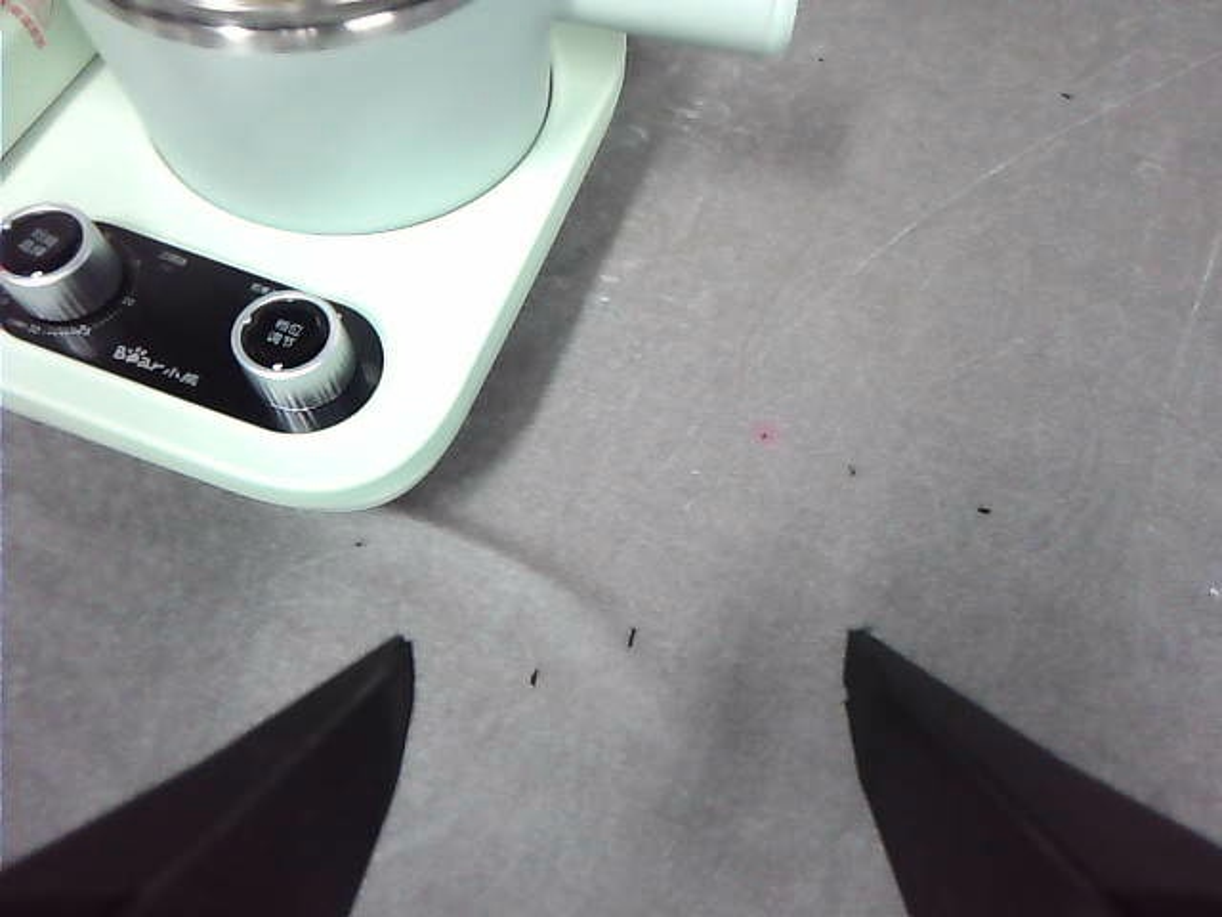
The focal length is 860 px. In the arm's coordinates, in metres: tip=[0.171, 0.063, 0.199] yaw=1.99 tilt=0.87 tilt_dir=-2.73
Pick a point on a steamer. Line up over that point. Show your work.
Steamer: at (327, 115)
Where the gripper would land: (618, 814)
Offset right in the image ≈ -0.091 m
Offset up in the image ≈ 0.180 m
Image right, in the arm's axes = (cos(yaw), sin(yaw)) = (cos(1.99), sin(1.99)) = (-0.407, 0.913)
Image up, in the arm's axes = (-sin(yaw), cos(yaw)) = (-0.913, -0.407)
Move = offset right × image right + offset up × image up = -0.091 × (-0.407, 0.913) + 0.180 × (-0.913, -0.407) = (-0.127, -0.156) m
Target = tip + move = (0.171, 0.063) + (-0.127, -0.156) = (0.044, -0.093) m
Distance to move = √((-0.127)² + (-0.156)²) = 0.201 m
Lined up before the move (within 0.02 m)? 0.201 ≥ 0.02, so no
